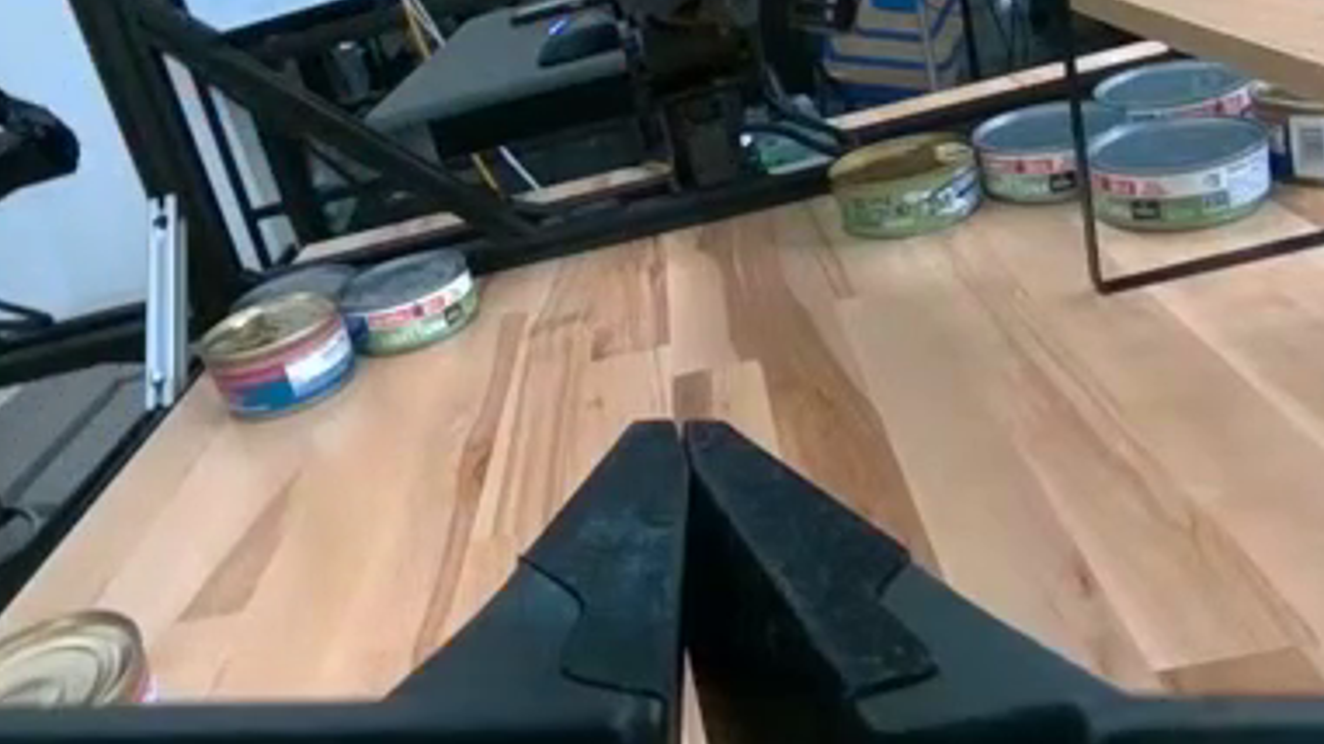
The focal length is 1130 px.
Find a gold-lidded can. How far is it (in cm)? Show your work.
Location: (905, 182)
Endpoints: (838, 201), (977, 170)
Span in the image = √((977 - 838)² + (201 - 170)²) = 142 px
True span ≈ 8.0 cm
Distance = focal length × true span / span in the image = 1130 × 8.0 / 142 = 63.7 cm
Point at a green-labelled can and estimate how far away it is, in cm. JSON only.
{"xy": [1183, 172], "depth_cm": 54.9}
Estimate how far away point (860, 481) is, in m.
0.431
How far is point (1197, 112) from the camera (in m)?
0.617
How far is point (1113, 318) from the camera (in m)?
0.495
